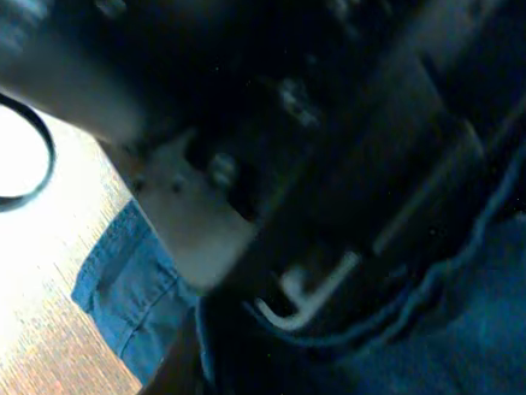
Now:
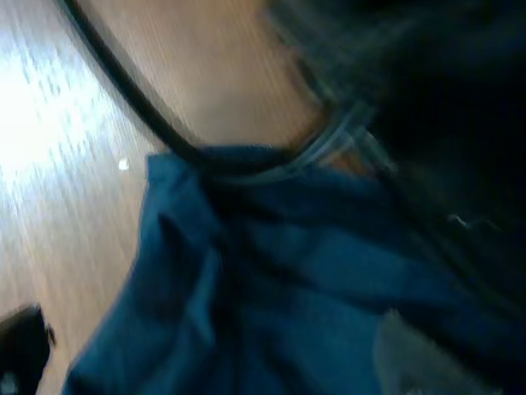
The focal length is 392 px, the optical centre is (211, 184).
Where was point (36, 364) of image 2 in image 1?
on the gripper
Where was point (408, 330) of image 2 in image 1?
on the gripper
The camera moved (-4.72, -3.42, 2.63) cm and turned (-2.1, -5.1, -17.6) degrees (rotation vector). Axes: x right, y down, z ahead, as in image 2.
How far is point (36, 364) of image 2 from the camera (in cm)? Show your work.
In image 1: it moves with the camera, so can't triangulate
Estimated depth ≈ 9.0 cm
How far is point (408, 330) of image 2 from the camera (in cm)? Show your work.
In image 1: it moves with the camera, so can't triangulate
Estimated depth ≈ 8.1 cm
